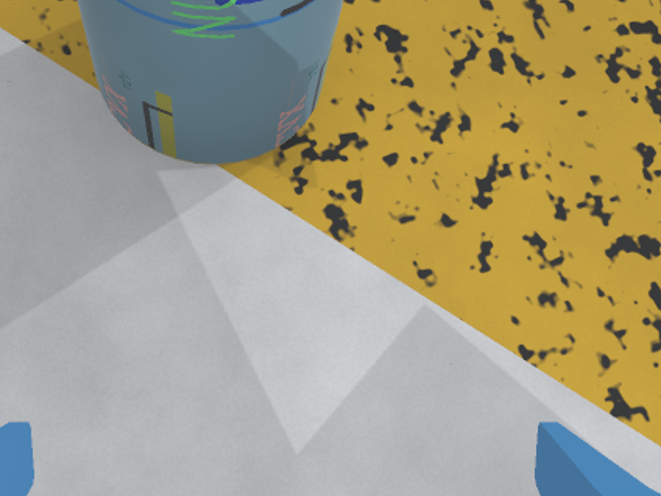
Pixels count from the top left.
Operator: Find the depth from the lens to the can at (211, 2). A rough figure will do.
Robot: Around 0.19 m.
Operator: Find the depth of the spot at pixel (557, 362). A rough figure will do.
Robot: Around 0.26 m.
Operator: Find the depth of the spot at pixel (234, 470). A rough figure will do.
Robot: Around 0.24 m.
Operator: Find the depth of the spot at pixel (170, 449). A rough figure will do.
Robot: Around 0.24 m.
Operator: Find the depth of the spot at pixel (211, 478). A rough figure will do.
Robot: Around 0.24 m.
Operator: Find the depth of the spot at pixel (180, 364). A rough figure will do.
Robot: Around 0.25 m.
